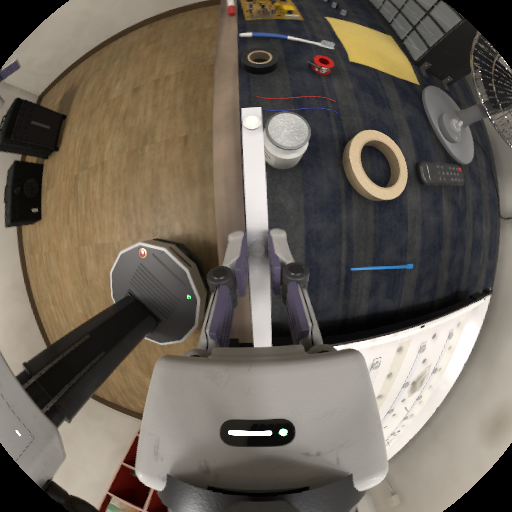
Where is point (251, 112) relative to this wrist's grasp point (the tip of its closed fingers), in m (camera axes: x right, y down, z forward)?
(-0.005, -0.122, -0.005)

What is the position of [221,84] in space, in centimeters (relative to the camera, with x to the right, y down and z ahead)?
(-5.7, -28.6, 22.4)

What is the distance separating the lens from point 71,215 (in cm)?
102.1

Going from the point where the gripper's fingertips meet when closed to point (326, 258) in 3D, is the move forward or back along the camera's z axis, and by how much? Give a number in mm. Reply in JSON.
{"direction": "forward", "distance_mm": 135}

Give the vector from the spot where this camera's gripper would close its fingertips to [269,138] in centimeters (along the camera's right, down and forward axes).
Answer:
(1.3, -12.4, 3.9)

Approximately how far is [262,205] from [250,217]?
1.3cm

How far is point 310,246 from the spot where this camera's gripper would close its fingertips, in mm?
154

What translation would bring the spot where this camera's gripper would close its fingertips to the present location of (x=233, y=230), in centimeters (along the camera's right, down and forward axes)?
(-3.3, -3.5, 13.2)

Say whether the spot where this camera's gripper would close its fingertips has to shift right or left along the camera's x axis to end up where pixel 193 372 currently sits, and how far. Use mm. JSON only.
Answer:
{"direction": "left", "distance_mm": 20}

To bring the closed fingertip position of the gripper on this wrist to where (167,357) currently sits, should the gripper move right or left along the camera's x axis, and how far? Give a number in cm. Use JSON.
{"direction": "left", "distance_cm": 3.1}

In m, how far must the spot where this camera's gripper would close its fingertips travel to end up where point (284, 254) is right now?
0.027

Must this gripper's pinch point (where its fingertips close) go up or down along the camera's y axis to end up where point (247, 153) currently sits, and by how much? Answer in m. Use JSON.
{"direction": "up", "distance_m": 0.082}

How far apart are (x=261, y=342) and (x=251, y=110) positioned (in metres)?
0.211

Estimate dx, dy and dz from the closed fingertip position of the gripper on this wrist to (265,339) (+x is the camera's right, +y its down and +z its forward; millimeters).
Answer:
(7, 80, 33)

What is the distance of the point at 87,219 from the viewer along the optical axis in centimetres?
102.5

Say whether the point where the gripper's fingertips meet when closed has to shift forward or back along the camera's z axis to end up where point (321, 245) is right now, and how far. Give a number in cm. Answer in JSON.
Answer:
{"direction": "forward", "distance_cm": 13.2}

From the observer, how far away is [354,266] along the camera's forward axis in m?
0.273

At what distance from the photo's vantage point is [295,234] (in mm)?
267

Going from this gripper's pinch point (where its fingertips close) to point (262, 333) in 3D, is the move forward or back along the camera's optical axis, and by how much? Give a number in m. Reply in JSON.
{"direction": "forward", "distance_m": 0.032}
